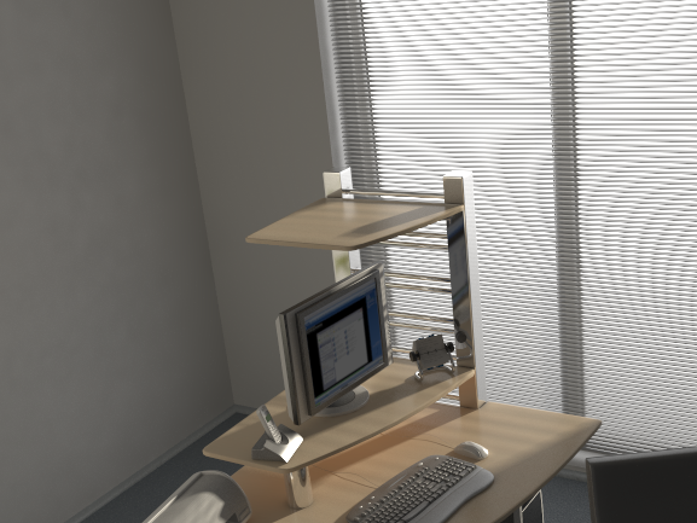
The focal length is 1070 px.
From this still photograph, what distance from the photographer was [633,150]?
413 centimetres

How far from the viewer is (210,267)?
5.39 metres

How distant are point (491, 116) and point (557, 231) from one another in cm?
56

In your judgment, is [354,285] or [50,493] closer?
[354,285]

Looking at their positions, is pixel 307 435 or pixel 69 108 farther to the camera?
pixel 69 108

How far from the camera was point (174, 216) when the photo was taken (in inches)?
202

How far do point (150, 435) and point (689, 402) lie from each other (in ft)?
8.05

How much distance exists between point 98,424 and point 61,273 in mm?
739

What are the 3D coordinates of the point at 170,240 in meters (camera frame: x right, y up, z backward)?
(-0.85, 0.10, -5.12)

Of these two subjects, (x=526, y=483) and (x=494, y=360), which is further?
(x=494, y=360)

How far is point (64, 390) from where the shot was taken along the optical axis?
4.60m

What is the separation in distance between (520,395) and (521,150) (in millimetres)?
1083

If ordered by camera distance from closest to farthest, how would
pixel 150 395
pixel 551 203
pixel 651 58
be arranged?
pixel 651 58
pixel 551 203
pixel 150 395

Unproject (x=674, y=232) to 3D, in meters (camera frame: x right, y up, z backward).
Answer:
(1.24, 0.11, -4.16)

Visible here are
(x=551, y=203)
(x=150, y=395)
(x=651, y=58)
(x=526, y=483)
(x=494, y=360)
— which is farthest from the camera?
(x=150, y=395)

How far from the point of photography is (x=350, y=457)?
3.51m

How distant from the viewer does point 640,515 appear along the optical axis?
270 centimetres

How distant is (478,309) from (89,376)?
194 centimetres

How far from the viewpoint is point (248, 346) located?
17.8 feet

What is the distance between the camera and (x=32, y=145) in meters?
4.35

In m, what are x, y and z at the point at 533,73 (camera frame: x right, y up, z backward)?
(0.71, 0.72, -4.24)

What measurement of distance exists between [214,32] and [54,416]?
73.4 inches

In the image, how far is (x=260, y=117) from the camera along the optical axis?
4.93m
